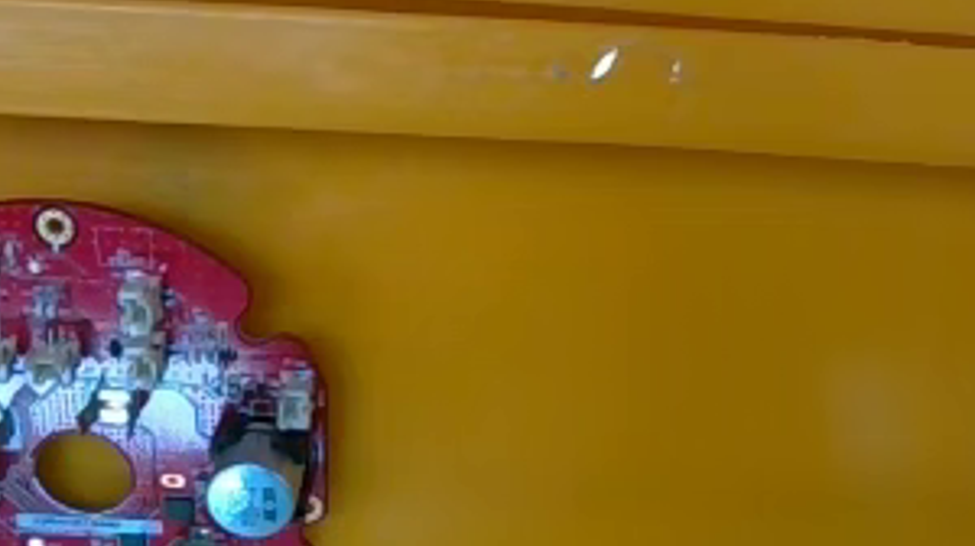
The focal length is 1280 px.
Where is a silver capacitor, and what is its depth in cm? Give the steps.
Pixel: (251, 482)
Edges: (220, 452), (289, 521)
Span in pixels = √((289 − 220)² + (521 − 452)²) = 98 px
Real span ≈ 1.7 cm
Distance from the camera = focal length × real span ÷ span in pixels = 1280 × 1.7 ÷ 98 = 22.2 cm
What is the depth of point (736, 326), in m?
0.240
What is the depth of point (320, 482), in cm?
24.1
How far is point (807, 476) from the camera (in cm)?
25.2
